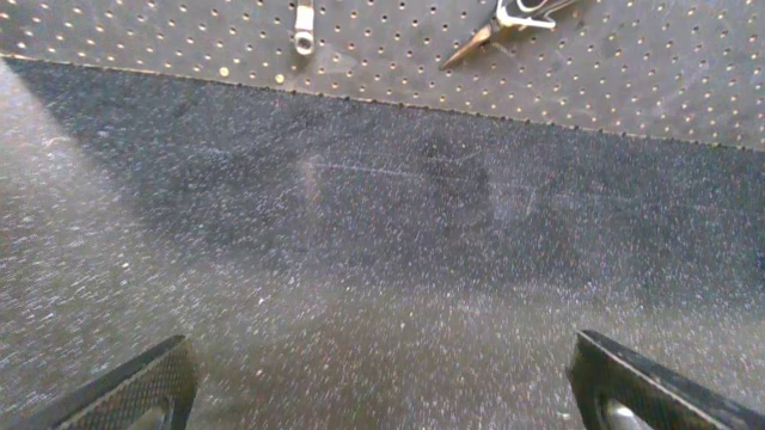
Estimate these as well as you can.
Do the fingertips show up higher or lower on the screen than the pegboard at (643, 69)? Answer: The fingertips are lower in the frame.
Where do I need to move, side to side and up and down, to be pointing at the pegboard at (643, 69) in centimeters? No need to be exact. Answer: Jog 22 centimeters to the right and 4 centimeters up.
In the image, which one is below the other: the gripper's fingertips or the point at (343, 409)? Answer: The point at (343, 409) appears below the gripper's fingertips in the image.
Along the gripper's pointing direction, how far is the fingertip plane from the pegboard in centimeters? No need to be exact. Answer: Roughly 31 centimeters ahead of the tips.
